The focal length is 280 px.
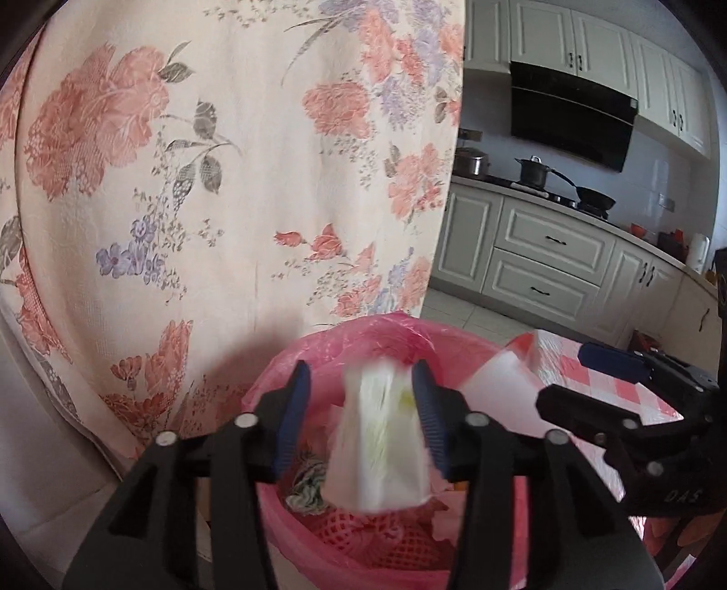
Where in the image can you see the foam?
[505, 390]

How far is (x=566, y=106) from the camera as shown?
44.13 inches

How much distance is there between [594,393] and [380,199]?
41.3 cm

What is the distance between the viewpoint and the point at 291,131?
0.222 meters

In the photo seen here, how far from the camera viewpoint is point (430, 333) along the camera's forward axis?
26.3cm

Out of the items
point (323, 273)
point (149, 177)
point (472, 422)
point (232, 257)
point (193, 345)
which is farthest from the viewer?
point (323, 273)

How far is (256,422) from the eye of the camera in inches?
3.01

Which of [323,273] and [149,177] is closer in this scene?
[149,177]

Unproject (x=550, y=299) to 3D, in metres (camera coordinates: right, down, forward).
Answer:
(1.148, 0.006, 1.429)

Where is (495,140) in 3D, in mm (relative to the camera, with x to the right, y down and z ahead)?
(1007, -1196, 1691)

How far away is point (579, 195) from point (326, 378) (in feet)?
6.207

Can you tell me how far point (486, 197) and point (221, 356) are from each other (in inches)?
64.62

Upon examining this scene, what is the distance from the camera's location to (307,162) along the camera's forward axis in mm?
251

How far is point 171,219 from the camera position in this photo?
156 mm

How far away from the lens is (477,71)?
131.1 cm

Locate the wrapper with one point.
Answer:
(376, 449)

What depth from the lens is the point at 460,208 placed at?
1.592 meters

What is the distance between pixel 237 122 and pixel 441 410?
0.775ft

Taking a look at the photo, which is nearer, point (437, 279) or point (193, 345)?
point (193, 345)

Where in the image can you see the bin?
(317, 535)
